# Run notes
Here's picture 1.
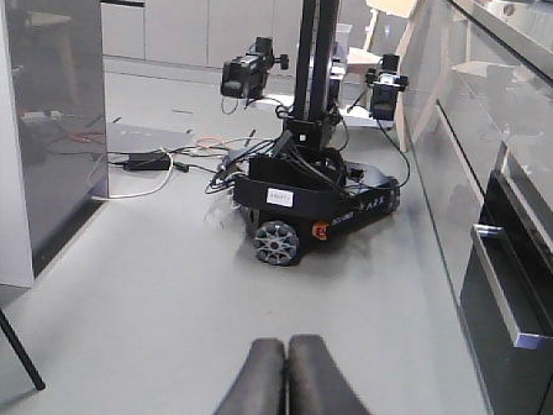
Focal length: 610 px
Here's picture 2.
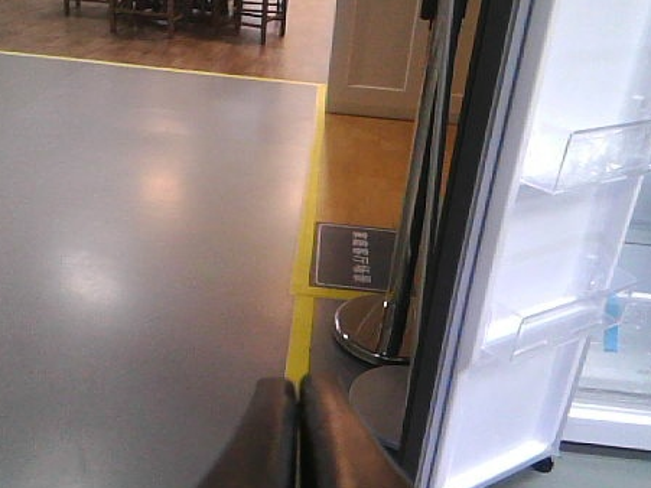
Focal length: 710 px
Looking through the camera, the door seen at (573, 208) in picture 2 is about 1.10 metres away.
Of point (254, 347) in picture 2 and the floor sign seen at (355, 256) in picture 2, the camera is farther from the floor sign seen at (355, 256) in picture 2.
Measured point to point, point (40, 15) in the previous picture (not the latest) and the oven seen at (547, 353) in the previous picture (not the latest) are 1.45 metres apart.
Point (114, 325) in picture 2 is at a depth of 1.78 metres.
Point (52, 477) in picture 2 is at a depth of 1.33 metres.
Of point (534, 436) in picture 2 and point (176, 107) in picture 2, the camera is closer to point (534, 436) in picture 2.
